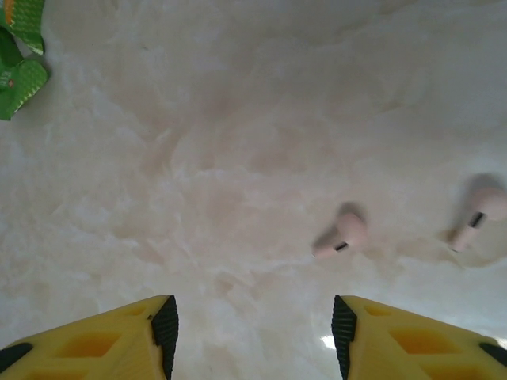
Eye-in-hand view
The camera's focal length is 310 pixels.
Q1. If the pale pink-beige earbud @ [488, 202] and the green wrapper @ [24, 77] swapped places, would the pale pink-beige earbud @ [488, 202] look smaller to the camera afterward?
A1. yes

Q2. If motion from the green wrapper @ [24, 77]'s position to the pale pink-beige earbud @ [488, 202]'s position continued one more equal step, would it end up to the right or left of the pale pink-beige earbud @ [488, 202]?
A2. right

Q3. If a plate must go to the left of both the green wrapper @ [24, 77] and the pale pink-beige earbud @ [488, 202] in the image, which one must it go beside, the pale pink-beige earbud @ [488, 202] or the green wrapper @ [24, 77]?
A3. the green wrapper

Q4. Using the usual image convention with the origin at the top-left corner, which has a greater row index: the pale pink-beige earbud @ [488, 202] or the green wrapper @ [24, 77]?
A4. the pale pink-beige earbud

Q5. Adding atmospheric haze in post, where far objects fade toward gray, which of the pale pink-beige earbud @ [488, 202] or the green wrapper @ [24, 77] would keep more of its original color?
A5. the pale pink-beige earbud

